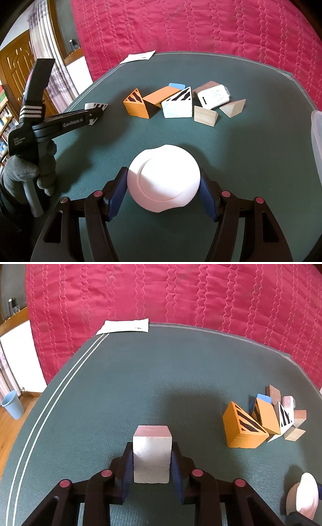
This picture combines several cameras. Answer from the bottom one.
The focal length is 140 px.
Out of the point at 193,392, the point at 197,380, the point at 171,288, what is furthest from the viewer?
the point at 171,288

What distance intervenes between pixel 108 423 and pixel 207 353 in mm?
245

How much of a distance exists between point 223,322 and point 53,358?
0.726 m

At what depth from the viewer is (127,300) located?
0.396m

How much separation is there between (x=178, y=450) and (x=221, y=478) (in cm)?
5.9

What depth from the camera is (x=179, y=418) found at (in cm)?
16.3

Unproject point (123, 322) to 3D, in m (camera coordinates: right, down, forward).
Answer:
(-0.116, -0.234, 0.405)

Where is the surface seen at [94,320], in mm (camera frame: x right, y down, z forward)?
(-235, -276, 433)

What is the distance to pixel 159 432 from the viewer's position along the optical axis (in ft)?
0.370

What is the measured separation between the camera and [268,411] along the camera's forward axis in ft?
0.462

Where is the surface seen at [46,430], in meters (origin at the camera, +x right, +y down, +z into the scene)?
(-0.141, 0.041, 0.132)

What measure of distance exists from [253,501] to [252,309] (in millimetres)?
569

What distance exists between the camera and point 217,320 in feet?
1.386

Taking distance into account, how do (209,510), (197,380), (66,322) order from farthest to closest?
(66,322), (197,380), (209,510)

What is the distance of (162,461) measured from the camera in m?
0.104

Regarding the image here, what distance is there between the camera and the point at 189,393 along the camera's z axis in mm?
195

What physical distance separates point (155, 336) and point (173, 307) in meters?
0.169

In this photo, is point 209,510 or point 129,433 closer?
point 209,510

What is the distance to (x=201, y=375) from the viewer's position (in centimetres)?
22.9

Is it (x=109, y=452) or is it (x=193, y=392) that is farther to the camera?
(x=193, y=392)

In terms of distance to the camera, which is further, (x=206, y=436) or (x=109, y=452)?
(x=206, y=436)

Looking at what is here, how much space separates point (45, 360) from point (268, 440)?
2.721 feet

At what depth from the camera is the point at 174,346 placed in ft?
0.988
